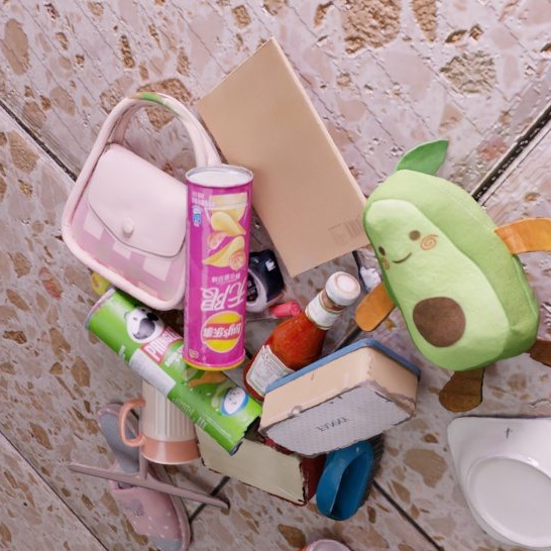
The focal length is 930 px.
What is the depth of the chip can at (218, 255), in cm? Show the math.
Opposite edges: (219, 164), (216, 371)
Physical size across the view ≈ 22.0 cm
Apparent size = √((219 - 216)² + (371 - 164)²) = 207 px
Distance from the camera = focal length × physical size / apparent size = 930 × 22.0 / 207 = 98.8 cm
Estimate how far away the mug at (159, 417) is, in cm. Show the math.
Opposite edges: (125, 402), (195, 460)
Physical size across the view ≈ 11.8 cm
Apparent size = √((195 - 125)² + (460 - 402)²) = 91 px
Distance from the camera = focal length × physical size / apparent size = 930 × 11.8 / 91 = 120.6 cm
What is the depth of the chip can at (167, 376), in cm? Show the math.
Opposite edges: (95, 302), (248, 431)
Physical size across the view ≈ 23.6 cm
Apparent size = √((248 - 95)² + (431 - 302)²) = 200 px
Distance from the camera = focal length × physical size / apparent size = 930 × 23.6 / 200 = 109.7 cm
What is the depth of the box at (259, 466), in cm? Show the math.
Opposite edges: (198, 446), (320, 477)
Physical size across the view ≈ 15.6 cm
Apparent size = √((320 - 198)² + (477 - 446)²) = 126 px
Distance from the camera = focal length × physical size / apparent size = 930 × 15.6 / 126 = 115.1 cm
